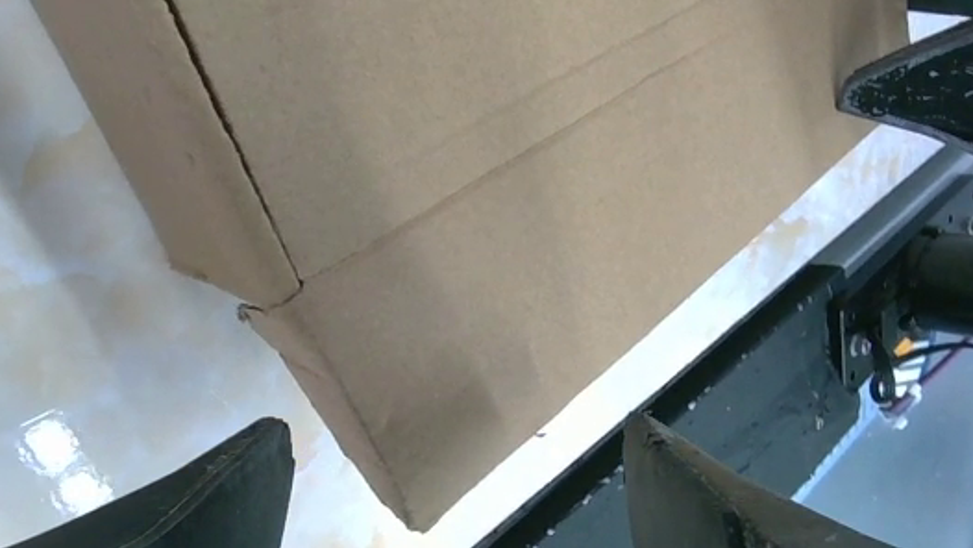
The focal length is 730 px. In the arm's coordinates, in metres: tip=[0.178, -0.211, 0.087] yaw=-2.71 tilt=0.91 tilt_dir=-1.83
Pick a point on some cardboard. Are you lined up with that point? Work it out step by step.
Cardboard: pixel (463, 136)
Spot straight below the gripper: (441, 429)
Error right in the picture ~ 0.007 m
Error up in the picture ~ 0.060 m
Picture right, in the arm's axes = (cos(yaw), sin(yaw)) = (cos(-2.71), sin(-2.71)) = (-0.908, -0.418)
Picture up, in the arm's axes = (-sin(yaw), cos(yaw)) = (0.418, -0.908)
Move = error right * picture right + error up * picture up = 0.007 * (-0.908, -0.418) + 0.060 * (0.418, -0.908) = (0.019, -0.057) m
New position = tip + move = (0.178, -0.211) + (0.019, -0.057) = (0.197, -0.268) m
Distance to move = sqrt(0.019**2 + (-0.057)**2) = 0.060 m
Lined up (within 0.02 m)? 0.060 >= 0.02, so no
